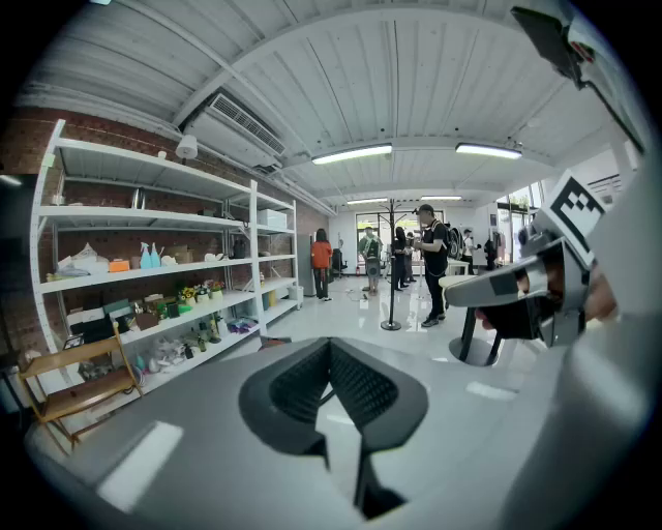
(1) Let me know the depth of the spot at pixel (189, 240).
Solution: around 1.46 m
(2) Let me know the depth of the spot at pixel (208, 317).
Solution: around 1.44 m
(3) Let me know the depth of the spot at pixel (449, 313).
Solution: around 2.17 m
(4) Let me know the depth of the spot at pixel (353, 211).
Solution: around 5.82 m
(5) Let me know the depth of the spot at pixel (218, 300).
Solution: around 1.40 m
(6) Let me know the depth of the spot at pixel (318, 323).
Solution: around 2.21 m
